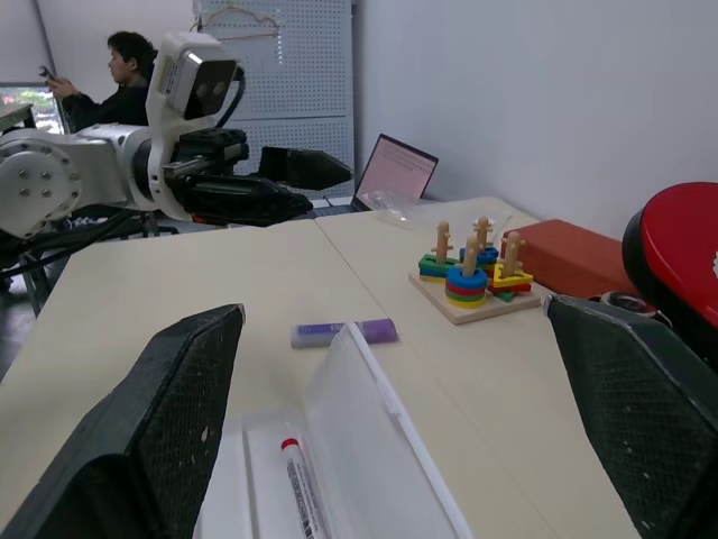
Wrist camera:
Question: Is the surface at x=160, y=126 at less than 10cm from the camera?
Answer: No.

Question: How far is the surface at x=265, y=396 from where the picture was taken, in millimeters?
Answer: Roughly 405mm from the viewpoint.

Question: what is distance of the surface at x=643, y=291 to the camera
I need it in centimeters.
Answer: Estimated at 44.9cm.

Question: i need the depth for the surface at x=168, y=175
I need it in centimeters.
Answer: It's 29.2cm away.

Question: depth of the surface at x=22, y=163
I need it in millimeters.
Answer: About 280mm.

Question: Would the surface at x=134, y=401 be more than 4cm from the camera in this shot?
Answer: Yes.

